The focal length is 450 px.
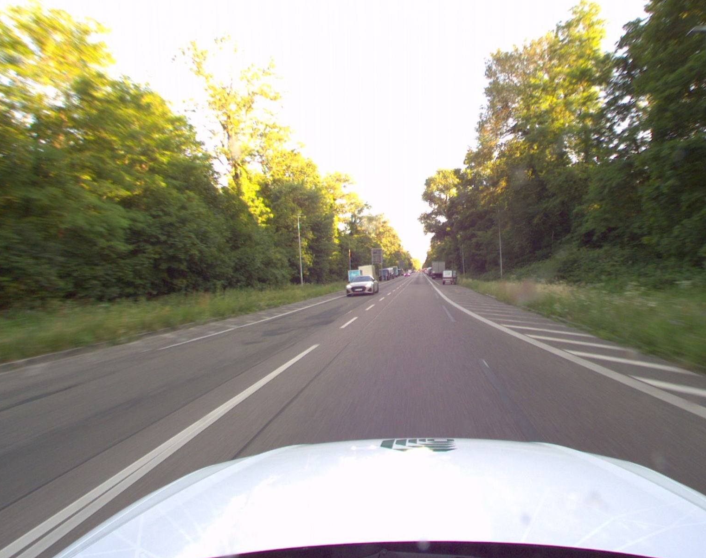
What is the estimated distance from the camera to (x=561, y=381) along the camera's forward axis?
5865 millimetres

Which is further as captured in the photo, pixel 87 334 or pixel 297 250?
pixel 297 250

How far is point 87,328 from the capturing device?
522 inches

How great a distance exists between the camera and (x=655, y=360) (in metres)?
6.61

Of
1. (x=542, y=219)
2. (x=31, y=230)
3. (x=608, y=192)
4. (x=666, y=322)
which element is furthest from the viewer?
(x=542, y=219)

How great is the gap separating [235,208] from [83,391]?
29388 mm

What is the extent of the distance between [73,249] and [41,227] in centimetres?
258

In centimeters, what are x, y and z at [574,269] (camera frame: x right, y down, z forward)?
(1360, -54, 2587)

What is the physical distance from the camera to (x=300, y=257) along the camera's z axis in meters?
56.9

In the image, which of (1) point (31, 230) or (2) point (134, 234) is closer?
(1) point (31, 230)

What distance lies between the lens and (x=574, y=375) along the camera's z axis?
6.04m

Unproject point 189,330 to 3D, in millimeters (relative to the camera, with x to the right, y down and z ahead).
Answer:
(-5310, 1686, 15908)

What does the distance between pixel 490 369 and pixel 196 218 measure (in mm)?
21900

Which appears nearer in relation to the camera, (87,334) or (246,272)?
(87,334)

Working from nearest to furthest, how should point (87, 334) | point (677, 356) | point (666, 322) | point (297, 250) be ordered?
point (677, 356) < point (666, 322) < point (87, 334) < point (297, 250)

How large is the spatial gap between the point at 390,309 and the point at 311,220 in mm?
43623

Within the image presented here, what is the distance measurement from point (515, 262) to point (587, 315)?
39958 millimetres

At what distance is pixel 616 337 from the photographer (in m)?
8.85

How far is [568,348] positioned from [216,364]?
21.2ft

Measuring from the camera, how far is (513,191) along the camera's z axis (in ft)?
141

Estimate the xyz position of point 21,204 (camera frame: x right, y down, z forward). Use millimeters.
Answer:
(-12830, -2933, 19544)

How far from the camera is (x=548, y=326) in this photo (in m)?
11.3

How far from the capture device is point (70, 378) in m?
8.59
